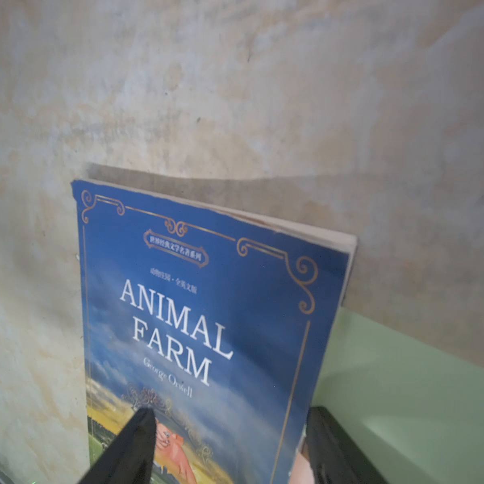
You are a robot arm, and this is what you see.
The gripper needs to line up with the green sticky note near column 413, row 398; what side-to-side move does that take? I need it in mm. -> 65 mm to the right
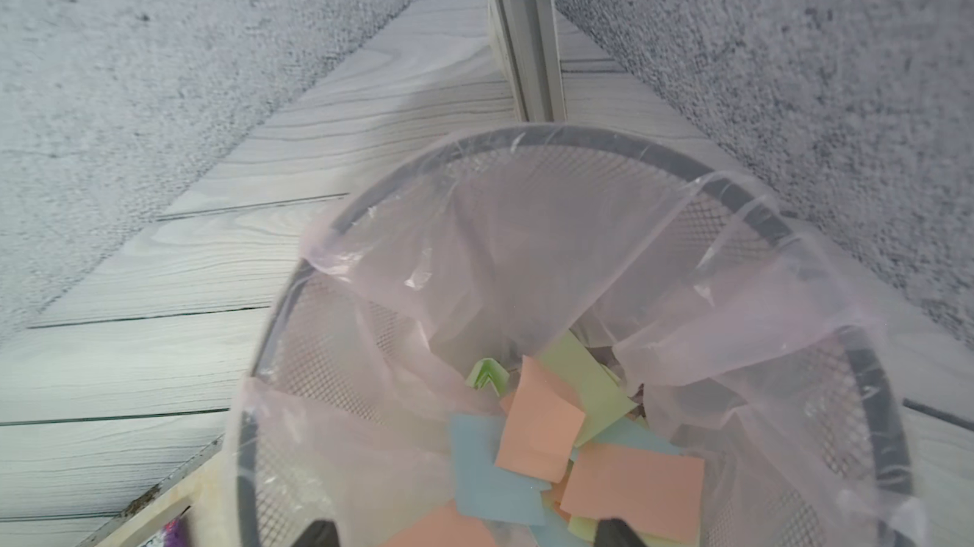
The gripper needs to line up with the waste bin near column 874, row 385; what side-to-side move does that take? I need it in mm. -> 121 mm to the right
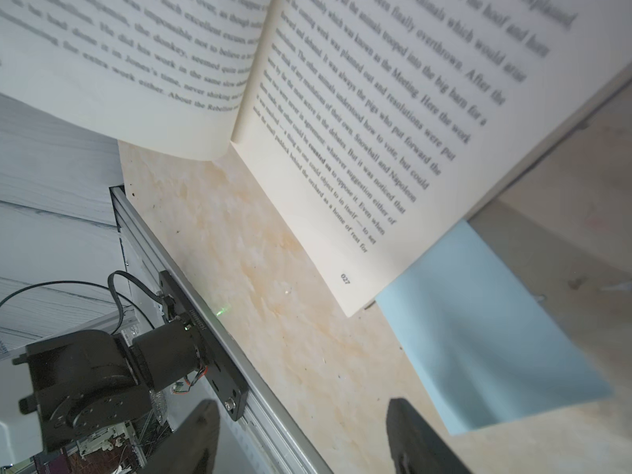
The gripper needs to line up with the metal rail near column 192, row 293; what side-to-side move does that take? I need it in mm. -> 137 mm to the left
